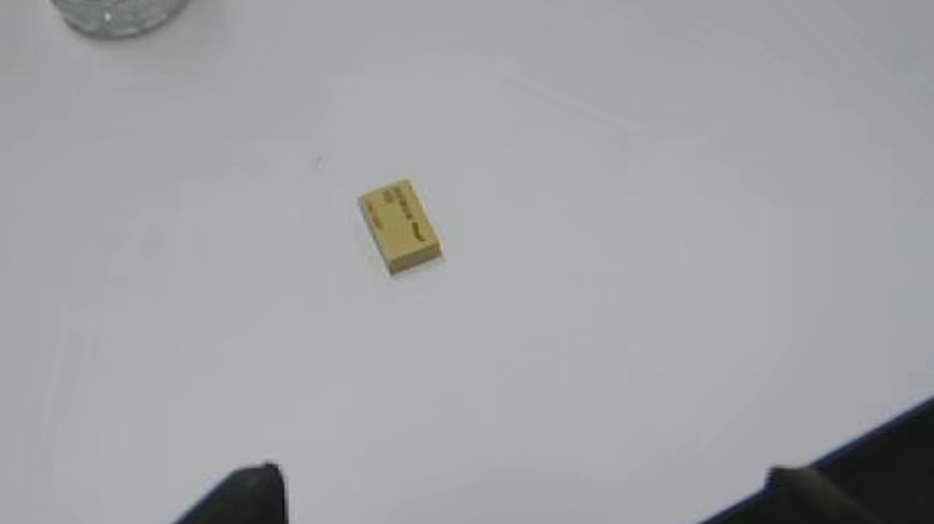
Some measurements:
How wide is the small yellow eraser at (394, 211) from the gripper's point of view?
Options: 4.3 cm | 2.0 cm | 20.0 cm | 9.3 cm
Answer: 2.0 cm
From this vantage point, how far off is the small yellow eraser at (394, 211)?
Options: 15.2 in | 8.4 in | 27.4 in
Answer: 15.2 in
